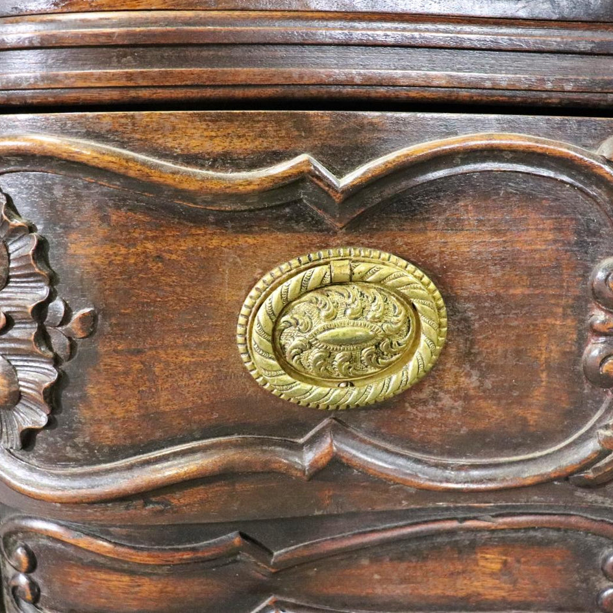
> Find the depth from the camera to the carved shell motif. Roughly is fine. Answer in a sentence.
The carved shell motif appears at a camera distance of 34 centimeters.
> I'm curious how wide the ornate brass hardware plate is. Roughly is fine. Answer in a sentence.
From the image, the width of the ornate brass hardware plate is estimated at 9 centimeters.
